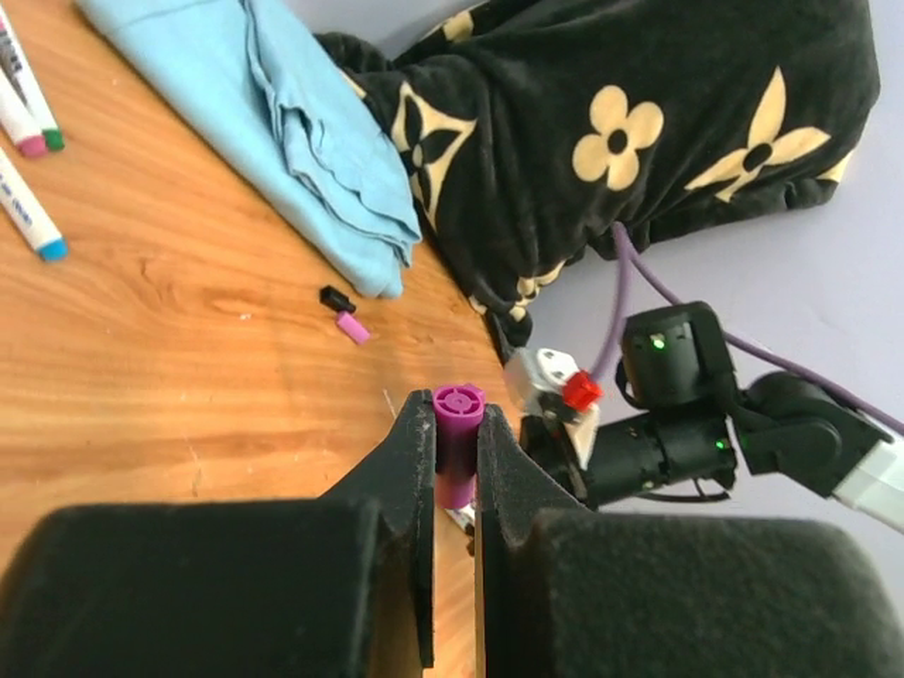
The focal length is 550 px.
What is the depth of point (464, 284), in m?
0.72
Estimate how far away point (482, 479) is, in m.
0.09
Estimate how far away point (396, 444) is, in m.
0.10
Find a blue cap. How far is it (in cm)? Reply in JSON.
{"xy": [54, 250], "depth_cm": 25.6}
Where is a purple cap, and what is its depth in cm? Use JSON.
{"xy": [459, 406], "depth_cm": 12.8}
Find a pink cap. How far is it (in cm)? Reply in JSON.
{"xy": [349, 325], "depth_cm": 45.3}
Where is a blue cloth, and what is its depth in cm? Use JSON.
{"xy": [240, 67], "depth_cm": 41.9}
